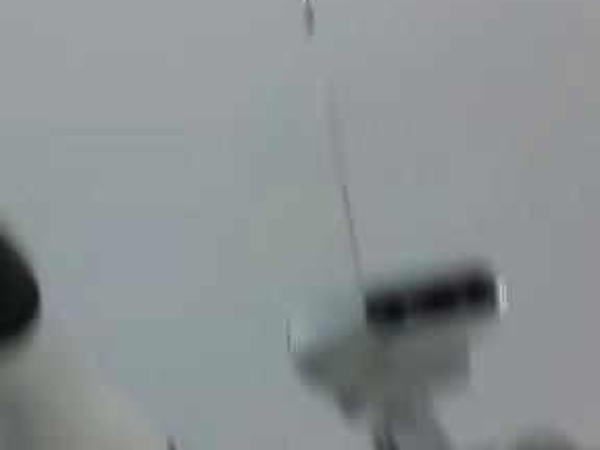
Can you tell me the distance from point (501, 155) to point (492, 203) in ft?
0.11

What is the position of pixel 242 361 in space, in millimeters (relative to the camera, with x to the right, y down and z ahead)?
(-40, 95, 882)

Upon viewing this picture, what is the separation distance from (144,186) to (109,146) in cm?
3.8

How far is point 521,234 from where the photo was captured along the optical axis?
2.965 ft

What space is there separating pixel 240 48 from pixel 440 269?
8.30 inches

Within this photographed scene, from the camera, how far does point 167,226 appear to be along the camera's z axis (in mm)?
887

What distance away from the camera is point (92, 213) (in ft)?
2.90

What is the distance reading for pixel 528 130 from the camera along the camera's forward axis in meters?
0.91

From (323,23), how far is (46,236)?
25.0 cm

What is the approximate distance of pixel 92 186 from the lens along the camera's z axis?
88.4 cm

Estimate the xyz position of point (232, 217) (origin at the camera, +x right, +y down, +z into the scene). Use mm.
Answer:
(-48, -5, 890)

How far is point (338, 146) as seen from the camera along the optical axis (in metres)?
0.90

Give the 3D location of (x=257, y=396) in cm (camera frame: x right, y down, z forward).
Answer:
(-3.0, 11.9, 88.1)

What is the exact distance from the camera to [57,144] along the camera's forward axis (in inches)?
34.81

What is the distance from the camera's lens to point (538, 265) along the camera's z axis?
0.90 m

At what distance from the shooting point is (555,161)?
35.80 inches
